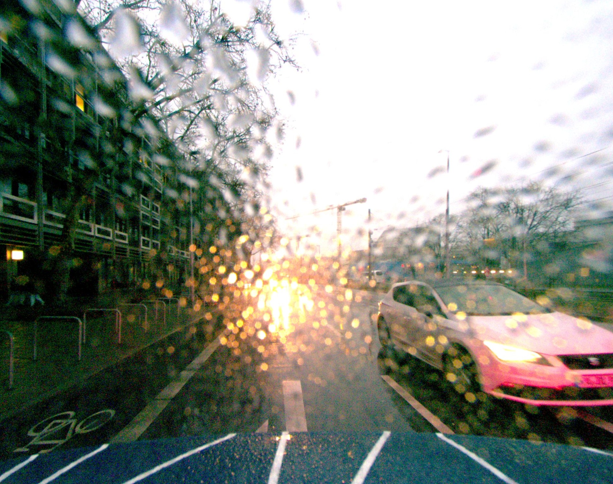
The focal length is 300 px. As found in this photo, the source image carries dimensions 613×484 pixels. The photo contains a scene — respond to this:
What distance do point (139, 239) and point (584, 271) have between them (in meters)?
57.3

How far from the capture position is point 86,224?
19484 mm

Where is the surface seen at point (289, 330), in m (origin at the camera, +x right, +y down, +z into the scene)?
(-0.56, 2.81, 9.20)

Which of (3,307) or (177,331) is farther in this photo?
(3,307)

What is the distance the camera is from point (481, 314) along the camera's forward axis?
5329mm

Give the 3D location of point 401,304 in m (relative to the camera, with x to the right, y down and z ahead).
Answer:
(1.76, 1.19, 5.67)

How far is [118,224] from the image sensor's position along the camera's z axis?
26.2 m

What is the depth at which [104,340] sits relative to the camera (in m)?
7.66

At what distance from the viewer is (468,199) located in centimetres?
7228

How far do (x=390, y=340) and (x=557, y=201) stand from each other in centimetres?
7139

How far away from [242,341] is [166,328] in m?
3.76

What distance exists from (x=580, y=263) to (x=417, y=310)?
177ft

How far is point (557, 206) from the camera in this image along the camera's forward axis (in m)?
65.0

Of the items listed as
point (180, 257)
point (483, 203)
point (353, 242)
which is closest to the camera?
point (180, 257)

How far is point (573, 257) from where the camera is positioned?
45921mm

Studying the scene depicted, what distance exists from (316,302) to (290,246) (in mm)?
43539

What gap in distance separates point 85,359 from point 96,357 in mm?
274

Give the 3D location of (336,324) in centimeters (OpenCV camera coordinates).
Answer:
(101, 284, 1004)

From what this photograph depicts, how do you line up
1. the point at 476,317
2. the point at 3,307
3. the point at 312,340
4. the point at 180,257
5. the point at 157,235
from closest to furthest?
the point at 476,317
the point at 312,340
the point at 3,307
the point at 157,235
the point at 180,257

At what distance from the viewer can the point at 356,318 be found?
11.4 m

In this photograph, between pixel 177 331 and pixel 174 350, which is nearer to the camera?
pixel 174 350

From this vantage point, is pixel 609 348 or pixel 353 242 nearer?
pixel 609 348

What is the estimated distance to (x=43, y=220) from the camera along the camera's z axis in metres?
15.7
